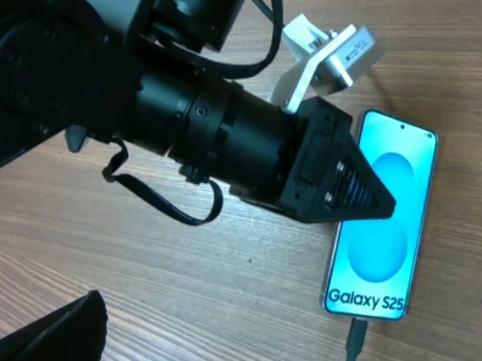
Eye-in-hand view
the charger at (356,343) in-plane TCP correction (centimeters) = right: 4, down: 17
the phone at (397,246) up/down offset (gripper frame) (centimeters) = down: 10
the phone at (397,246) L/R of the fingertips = right
